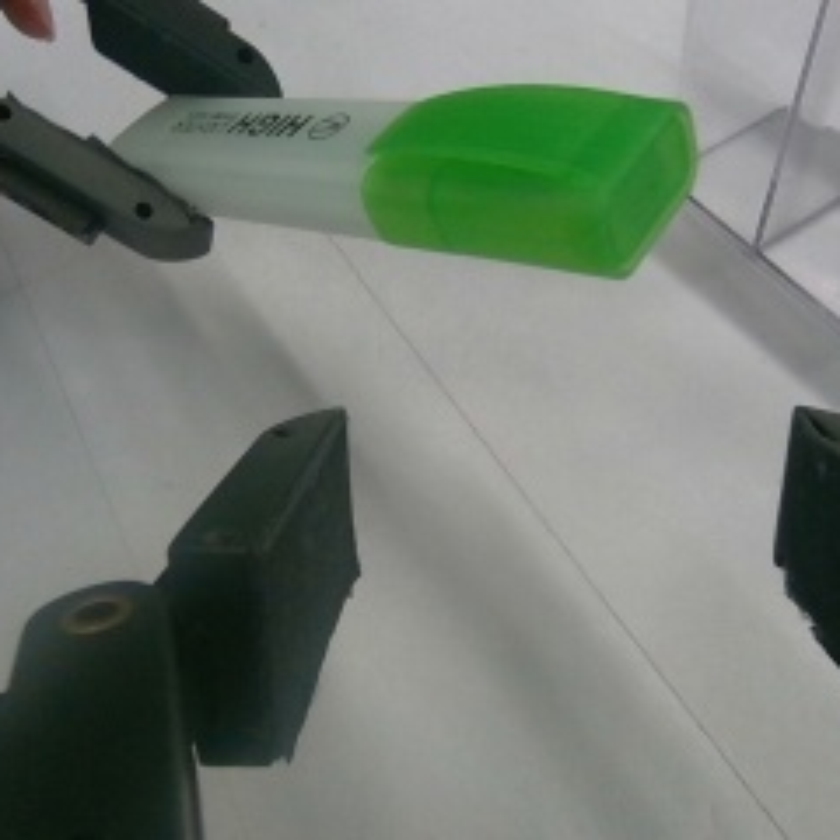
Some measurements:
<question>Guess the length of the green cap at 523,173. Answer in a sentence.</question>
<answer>Physically, the green cap at 523,173 is about 4.4 centimeters in length.</answer>
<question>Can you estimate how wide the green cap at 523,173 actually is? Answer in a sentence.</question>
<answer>Measured across, the green cap at 523,173 comes to 2.3 centimeters.</answer>
